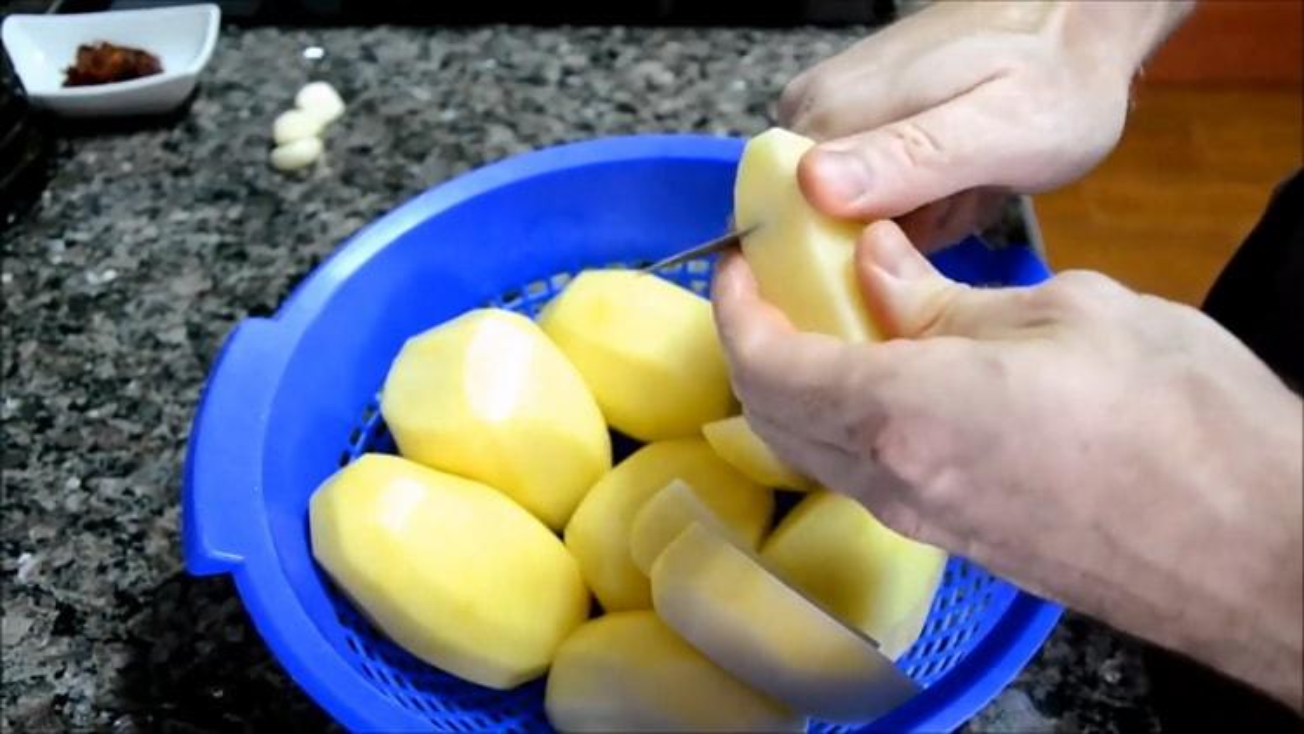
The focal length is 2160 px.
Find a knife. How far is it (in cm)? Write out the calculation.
Location: (701, 249)
Edges: (640, 272), (755, 230)
Size in pixels = √((755 - 640)² + (272 - 230)²) = 122 px
Actual size ≈ 3.8 cm
Depth = focal length × actual size / size in pixels = 2160 × 3.8 / 122 = 67.3 cm
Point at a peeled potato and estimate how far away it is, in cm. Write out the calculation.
Location: (447, 569)
Edges: (319, 489), (562, 639)
Size in pixels = √((562 - 319)² + (639 - 489)²) = 286 px
Actual size ≈ 9.1 cm
Depth = focal length × actual size / size in pixels = 2160 × 9.1 / 286 = 68.7 cm
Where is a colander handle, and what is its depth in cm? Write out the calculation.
Location: (230, 449)
Edges: (204, 574), (256, 319)
Size in pixels = √((256 - 204)² + (574 - 319)²) = 260 px
Actual size ≈ 8.2 cm
Depth = focal length × actual size / size in pixels = 2160 × 8.2 / 260 = 68.1 cm
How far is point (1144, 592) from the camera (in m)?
0.549
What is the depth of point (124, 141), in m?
0.905
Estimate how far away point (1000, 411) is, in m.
0.546
